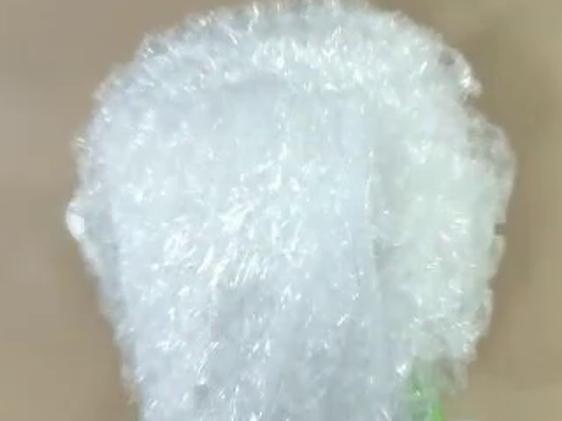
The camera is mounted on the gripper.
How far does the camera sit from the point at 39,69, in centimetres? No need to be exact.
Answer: 41 centimetres
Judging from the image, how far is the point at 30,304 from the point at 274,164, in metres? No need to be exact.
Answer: 0.40 metres
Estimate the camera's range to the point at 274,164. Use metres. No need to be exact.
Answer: 0.10 metres
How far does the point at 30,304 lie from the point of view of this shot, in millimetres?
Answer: 444 millimetres
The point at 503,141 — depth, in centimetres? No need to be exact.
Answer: 39 centimetres
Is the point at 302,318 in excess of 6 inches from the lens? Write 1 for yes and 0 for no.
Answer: 0
